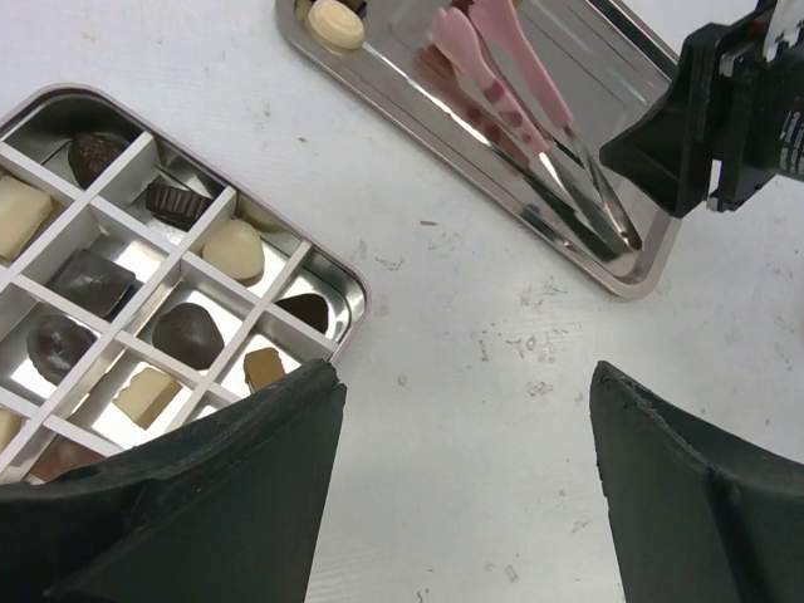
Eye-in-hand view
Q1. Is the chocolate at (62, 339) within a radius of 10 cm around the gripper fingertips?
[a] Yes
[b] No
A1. b

